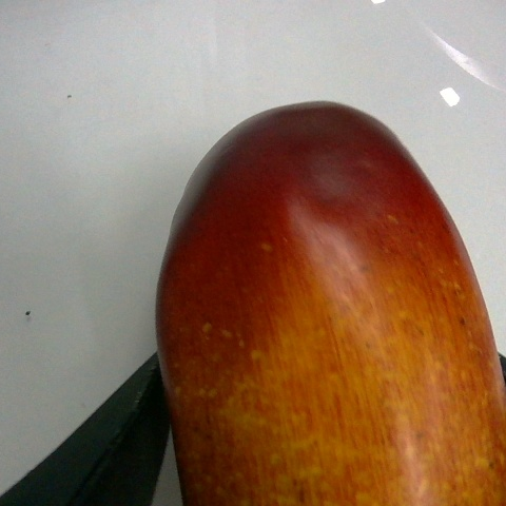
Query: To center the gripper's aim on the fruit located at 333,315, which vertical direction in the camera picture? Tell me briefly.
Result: Move up in the image.
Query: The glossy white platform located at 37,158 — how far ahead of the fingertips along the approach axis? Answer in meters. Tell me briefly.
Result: 0.050 metres.
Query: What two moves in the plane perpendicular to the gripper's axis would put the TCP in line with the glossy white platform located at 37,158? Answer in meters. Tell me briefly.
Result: Approximately 0.081 metres left and 0.033 metres up.
